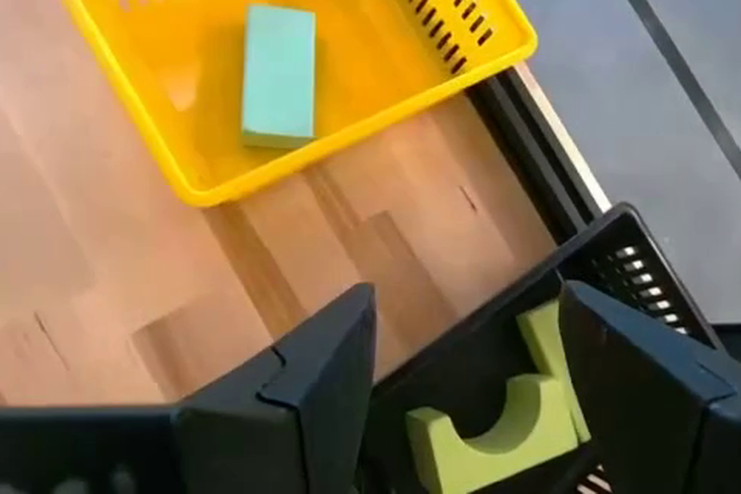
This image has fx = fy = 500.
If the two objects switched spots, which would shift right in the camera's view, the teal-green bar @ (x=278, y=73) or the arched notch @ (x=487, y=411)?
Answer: the teal-green bar
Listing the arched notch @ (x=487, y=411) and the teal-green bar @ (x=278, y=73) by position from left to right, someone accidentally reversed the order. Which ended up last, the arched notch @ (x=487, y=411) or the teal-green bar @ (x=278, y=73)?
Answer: the teal-green bar
